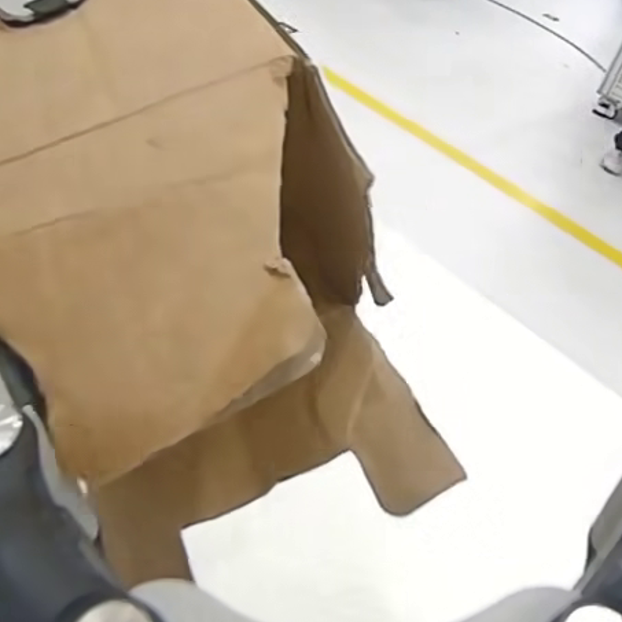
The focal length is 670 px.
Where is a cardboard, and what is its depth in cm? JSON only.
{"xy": [135, 186], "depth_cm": 11.4}
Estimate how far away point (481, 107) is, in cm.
293.4
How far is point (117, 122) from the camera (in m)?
0.126
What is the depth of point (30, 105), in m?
0.133
